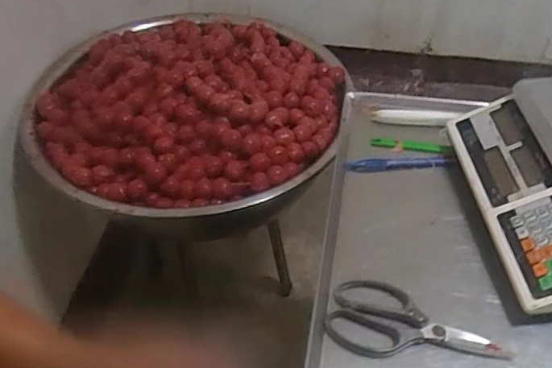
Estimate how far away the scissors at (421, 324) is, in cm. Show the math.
Edges: (332, 297), (511, 357)
Real size across the line of sight ~ 21.6 cm
Size in the image = sqrt((511 - 332)**2 + (357 - 297)**2) = 189 px
Focal length ~ 530 px
Distance from the camera = focal length * real size / size in the image = 530 * 21.6 / 189 = 60.6 cm
